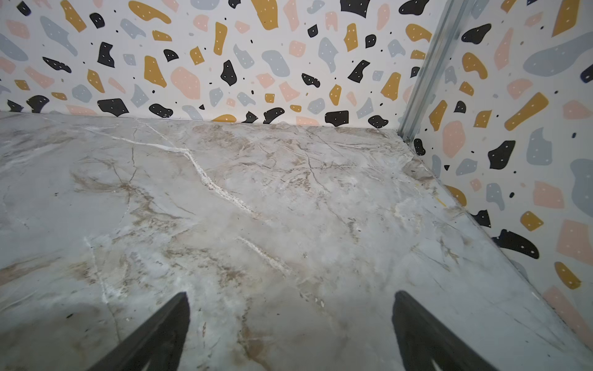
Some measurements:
What's the distance between the surface at (528, 17) and the surface at (275, 355)? [mm]
around 476 mm

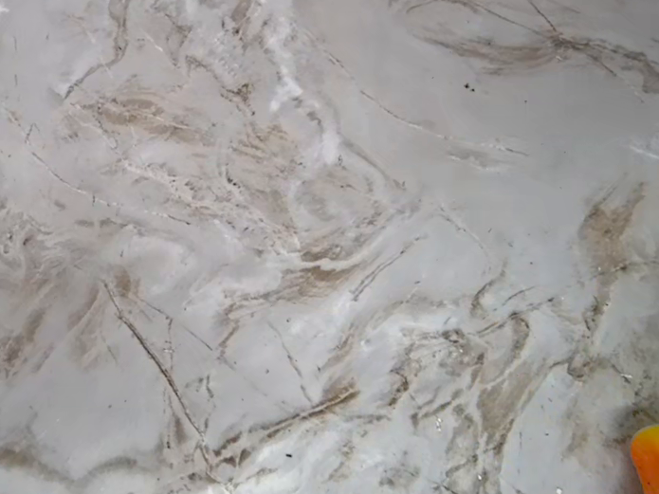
What's the distance between the surface at (404, 479) and the surface at (358, 461)? [mm]
around 22 mm

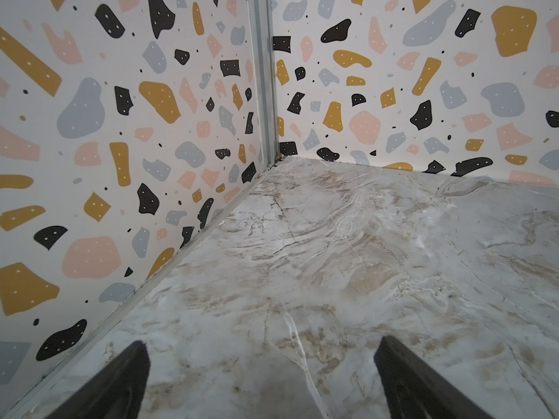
What's the distance between the surface at (185, 149) and the surface at (348, 76)? [mm]
around 320 mm

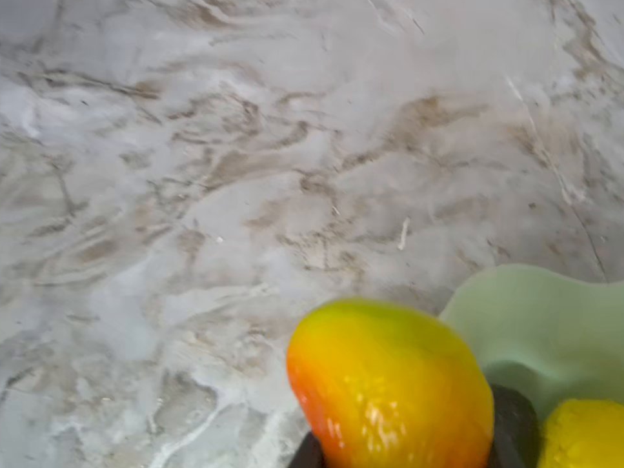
What's the distance between the surface at (349, 269) and the surface at (372, 109)? [mm]
around 96 mm

